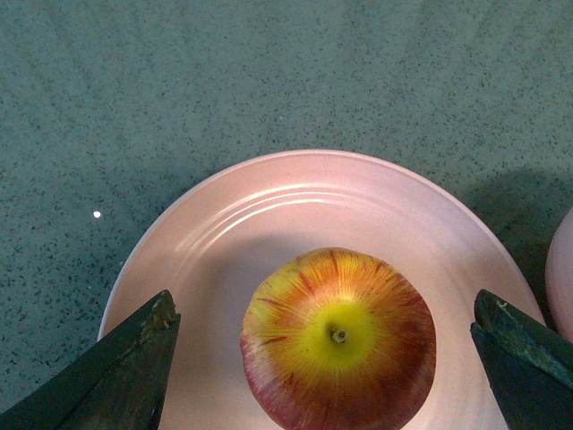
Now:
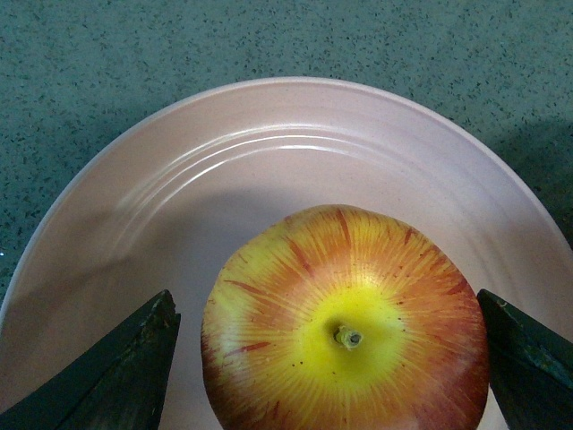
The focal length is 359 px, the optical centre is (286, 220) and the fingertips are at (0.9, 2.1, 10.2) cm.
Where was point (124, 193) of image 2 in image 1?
[180, 240]
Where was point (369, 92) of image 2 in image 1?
[361, 159]
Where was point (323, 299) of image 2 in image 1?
[321, 309]
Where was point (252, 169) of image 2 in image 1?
[274, 219]
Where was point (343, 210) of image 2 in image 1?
[334, 251]
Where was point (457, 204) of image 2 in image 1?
[436, 242]
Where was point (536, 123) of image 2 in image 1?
[506, 173]
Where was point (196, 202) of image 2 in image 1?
[232, 245]
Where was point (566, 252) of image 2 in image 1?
[519, 278]
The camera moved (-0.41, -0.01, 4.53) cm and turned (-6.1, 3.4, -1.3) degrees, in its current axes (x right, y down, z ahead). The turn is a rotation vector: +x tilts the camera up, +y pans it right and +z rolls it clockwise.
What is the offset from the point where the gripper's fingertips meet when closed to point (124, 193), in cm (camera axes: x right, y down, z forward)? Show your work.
In image 1: (180, 240)
Lens distortion: small
With the camera's turn undone = (180, 240) rotated by (6.1, -3.4, 1.3) degrees = (156, 199)
Shift in x = 156 − 124 = 32 px
Pixels from centre = 156 − 286 = -130 px
Depth = (focal length × move right − pixels from centre × move ahead) ÷ shift = (359 × (-0.41) − (-130) × 4.53) ÷ 32 = (-147.19 − (-588.9)) ÷ 32 = 441.71 ÷ 32 = 13.8 cm
Right of the camera = (x − centre x) × depth ÷ focal length = (124 − 286) × 13.8 ÷ 359 = -6.2 cm
Down from the camera = (y − centre y) × depth ÷ focal length = (193 − 220) × 13.8 ÷ 359 = -1.0 cm
From the fingertips = (right, down, depth) − fingertips = (-6.2, -1.0, 13.8) − (0.9, 2.1, 10.2) = (-7.1, -3.1, 3.6) cm
If I closed now, would that point be between the fingertips? no
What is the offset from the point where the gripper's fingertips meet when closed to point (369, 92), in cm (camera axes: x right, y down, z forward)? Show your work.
In image 1: (361, 159)
Lens distortion: small
With the camera's turn undone = (361, 159) rotated by (6.1, -3.4, 1.3) degrees = (342, 121)
Shift in y = 121 − 92 = 29 px
Pixels from centre = 121 − 220 = -99 px
Depth = (focal length × move down − pixels from centre × move ahead) ÷ shift = (359 × (-0.01) − (-99) × 4.53) ÷ 29 = (-3.59 − (-448.47)) ÷ 29 = 444.88 ÷ 29 = 15.3 cm
Right of the camera = (x − centre x) × depth ÷ focal length = (369 − 286) × 15.3 ÷ 359 = 3.5 cm
Down from the camera = (y − centre y) × depth ÷ focal length = (92 − 220) × 15.3 ÷ 359 = -5.5 cm
From the fingertips = (right, down, depth) − fingertips = (3.5, -5.5, 15.3) − (0.9, 2.1, 10.2) = (2.6, -7.6, 5.1) cm
If I closed now, would that point be between the fingertips? no
